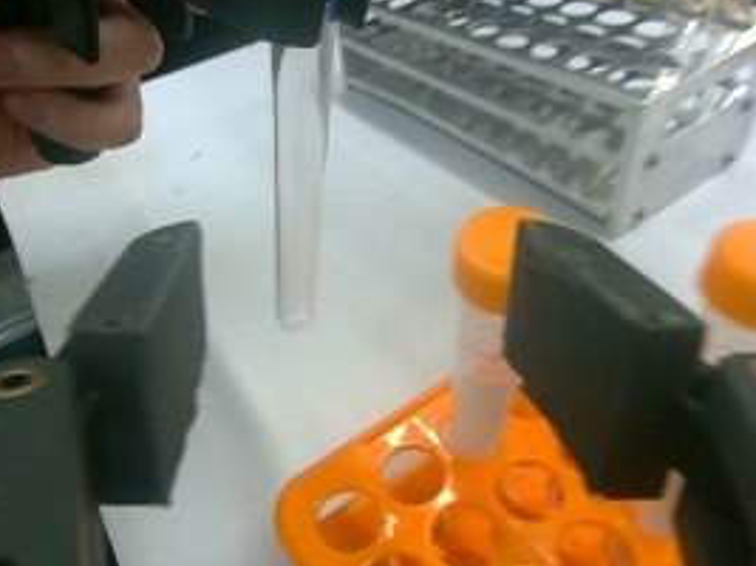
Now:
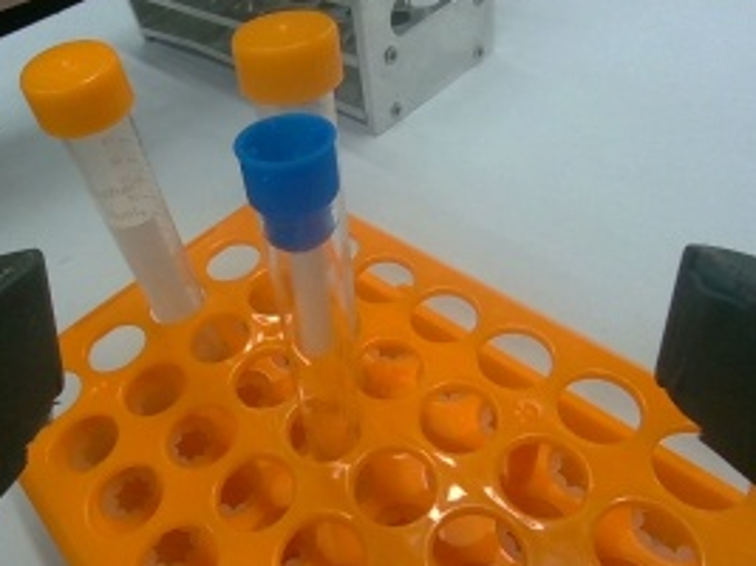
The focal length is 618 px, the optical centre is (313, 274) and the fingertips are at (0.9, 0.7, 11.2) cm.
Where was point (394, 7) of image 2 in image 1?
[669, 114]
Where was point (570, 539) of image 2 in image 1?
out of view
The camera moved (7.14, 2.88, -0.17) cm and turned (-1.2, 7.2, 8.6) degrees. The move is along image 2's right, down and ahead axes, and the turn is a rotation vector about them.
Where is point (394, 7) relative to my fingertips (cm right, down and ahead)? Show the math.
In image 1: (669, 114)
Lens distortion: small
With the camera's turn undone = (669, 114) rotated by (1.2, -7.2, -8.6) degrees = (547, 67)
Disparity in x = 547 − 394 = 153 px
Pixels from centre = 547 − 313 = 234 px
Depth = (focal length × move right − pixels from centre × move ahead) / disparity = (618 × 7.14 − 234 × (-0.17)) / 153 = (4412.52 − (-39.78)) / 153 = 4452.3 / 153 = 29.1 cm
Right of the camera ≈ 3.9 cm
Down from the camera ≈ -12.7 cm
From the fingertips = (right, down, depth) − fingertips = (3.9, -12.7, 29.1) − (0.9, 0.7, 11.2) = (3.0, -13.4, 17.9) cm
Would closing now pinch that exact spot? no
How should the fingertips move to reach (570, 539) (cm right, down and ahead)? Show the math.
In image 1: out of view, so can't triangulate
Estimated depth ≈ 12.1 cm
Right of the camera = (x − centre x) × depth / focal length = (570 − 313) × 12.1 / 618 = 5.0 cm
Down from the camera = (y − centre y) × depth / focal length = (539 − 274) × 12.1 / 618 = 5.2 cm
From the fingertips = (right, down, depth) − fingertips = (5.0, 5.2, 12.1) − (0.9, 0.7, 11.2) = (4.1, 4.5, 0.9) cm
Would closing now pinch that exact spot? no
